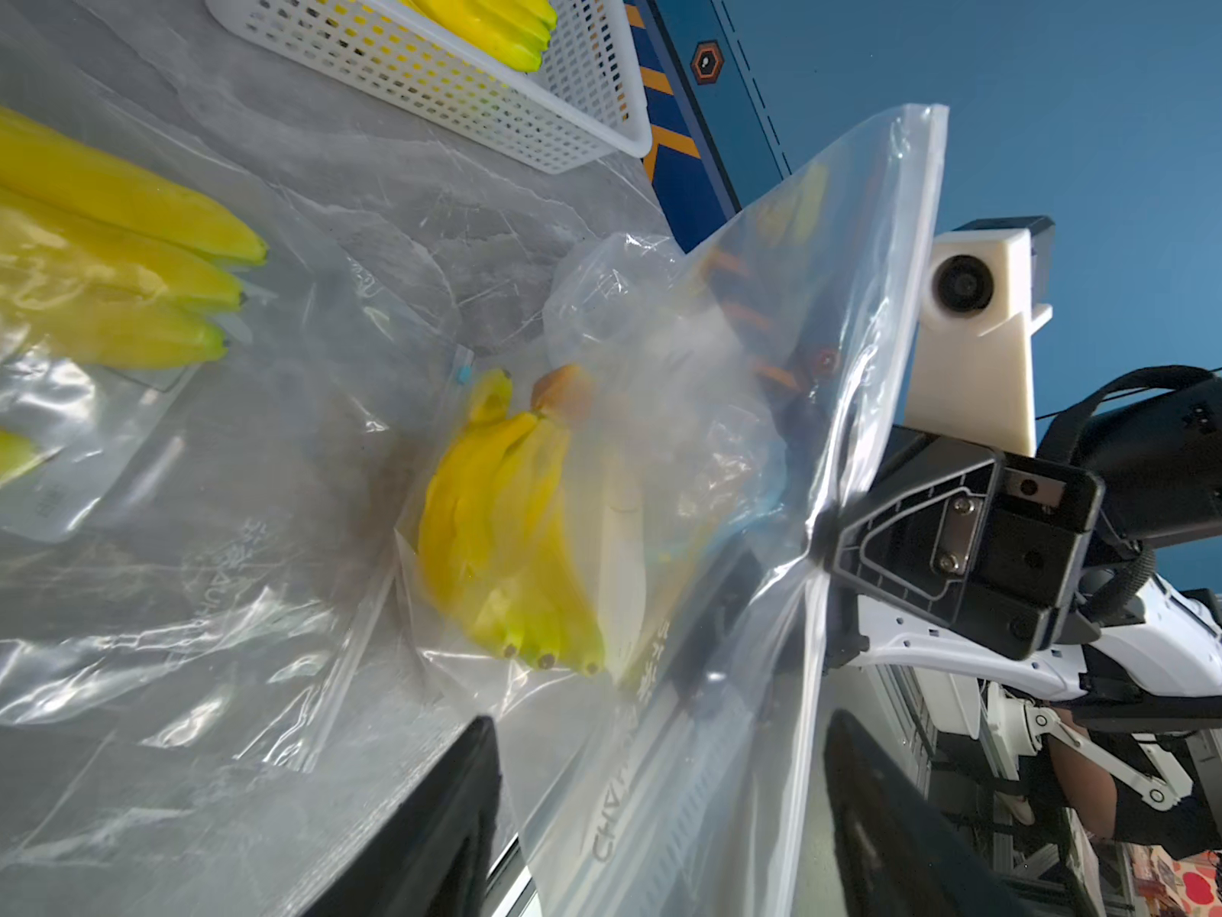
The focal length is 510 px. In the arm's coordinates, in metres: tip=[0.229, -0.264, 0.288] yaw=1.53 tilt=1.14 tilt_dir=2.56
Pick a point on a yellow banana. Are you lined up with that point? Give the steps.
Yellow banana: pixel (59, 183)
Spot straight below the gripper: (264, 712)
Gap right in the picture ~ -0.139 m
Gap up in the picture ~ 0.202 m
Picture right, in the arm's axes = (cos(yaw), sin(yaw)) = (cos(1.53), sin(1.53)) = (0.041, 0.999)
Picture up, in the arm's axes = (-sin(yaw), cos(yaw)) = (-0.999, 0.041)
Move = gap right * picture right + gap up * picture up = -0.139 * (0.041, 0.999) + 0.202 * (-0.999, 0.041) = (-0.207, -0.131) m
Target = tip + move = (0.229, -0.264) + (-0.207, -0.131) = (0.022, -0.395) m
Distance to move = sqrt((-0.207)**2 + (-0.131)**2) = 0.245 m
Lined up (within 0.02 m)? 0.245 >= 0.02, so no
